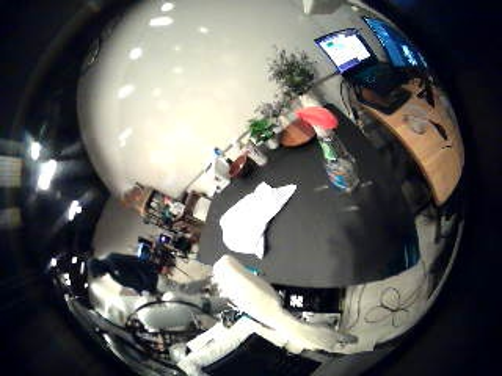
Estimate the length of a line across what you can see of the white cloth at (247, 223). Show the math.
True size ≈ 34.3 cm
Endpoints: (234, 251), (267, 185)
Apparent size = √((267 − 234)² + (251 − 185)²) = 74 px
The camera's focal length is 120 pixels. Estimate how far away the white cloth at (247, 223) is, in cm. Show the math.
Distance = focal length × true size ÷ apparent size = 120 × 34.3 ÷ 74 = 55.6 cm
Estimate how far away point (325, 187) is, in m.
0.377
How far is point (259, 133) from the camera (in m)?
0.672
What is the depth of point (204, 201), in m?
1.435
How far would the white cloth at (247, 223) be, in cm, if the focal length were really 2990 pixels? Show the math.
Distance = focal length × true size ÷ apparent size = 2990 × 34.3 ÷ 74 = 1385.9 cm
